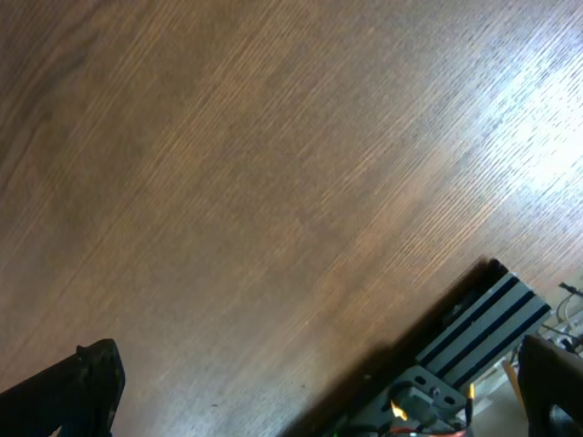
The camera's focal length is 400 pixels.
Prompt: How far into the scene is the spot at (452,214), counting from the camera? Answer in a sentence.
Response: From where the picture was taken, the spot at (452,214) is about 28.9 centimeters away.

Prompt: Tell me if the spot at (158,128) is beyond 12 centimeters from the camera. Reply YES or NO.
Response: YES

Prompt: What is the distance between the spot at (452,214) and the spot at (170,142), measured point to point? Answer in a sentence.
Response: A straight line from the spot at (452,214) to the spot at (170,142) would be 21.0 centimeters long.

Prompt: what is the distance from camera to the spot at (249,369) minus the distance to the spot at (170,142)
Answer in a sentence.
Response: From the viewpoint, the spot at (249,369) is farther than the spot at (170,142) by approximately 6.6 centimeters.

